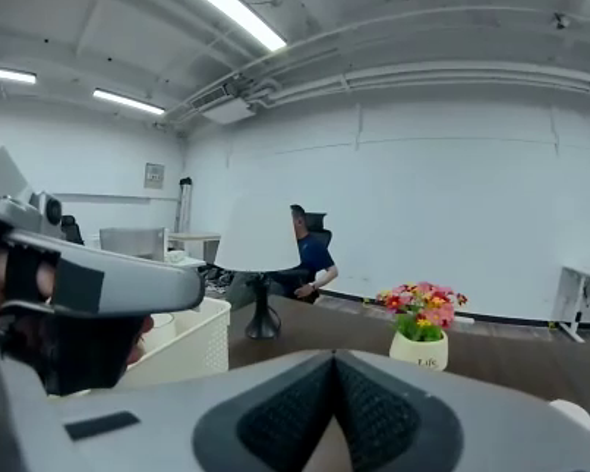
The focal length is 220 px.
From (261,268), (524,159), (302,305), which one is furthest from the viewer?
(524,159)

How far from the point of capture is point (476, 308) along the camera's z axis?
6.245 ft

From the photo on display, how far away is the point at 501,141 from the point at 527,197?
704 millimetres

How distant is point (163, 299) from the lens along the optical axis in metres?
0.111

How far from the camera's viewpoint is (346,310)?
2523 millimetres

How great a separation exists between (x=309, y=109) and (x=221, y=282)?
9.767 ft

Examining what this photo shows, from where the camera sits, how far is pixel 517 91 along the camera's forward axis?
4.923 ft

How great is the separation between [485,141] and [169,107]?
524.6 cm

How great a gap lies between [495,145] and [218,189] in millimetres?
4532

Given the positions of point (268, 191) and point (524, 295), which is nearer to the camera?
point (524, 295)

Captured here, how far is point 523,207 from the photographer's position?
1.584 m

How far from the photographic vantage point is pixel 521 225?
5.246ft

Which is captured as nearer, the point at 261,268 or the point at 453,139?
the point at 261,268

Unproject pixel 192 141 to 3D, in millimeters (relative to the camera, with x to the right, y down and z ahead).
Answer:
(-2504, -2235, 4980)

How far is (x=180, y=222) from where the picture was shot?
4897mm

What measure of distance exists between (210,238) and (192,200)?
1811 millimetres

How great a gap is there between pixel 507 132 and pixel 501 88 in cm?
61.0

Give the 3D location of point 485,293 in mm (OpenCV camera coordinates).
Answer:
(2096, 656, 1846)

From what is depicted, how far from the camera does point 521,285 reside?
1592mm

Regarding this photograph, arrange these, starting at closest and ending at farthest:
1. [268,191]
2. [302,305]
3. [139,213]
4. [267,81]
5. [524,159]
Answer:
[302,305] → [524,159] → [267,81] → [268,191] → [139,213]

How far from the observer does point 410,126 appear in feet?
7.577

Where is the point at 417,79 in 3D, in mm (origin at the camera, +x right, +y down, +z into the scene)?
(1287, -1764, 1897)

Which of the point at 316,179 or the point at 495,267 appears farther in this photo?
the point at 316,179
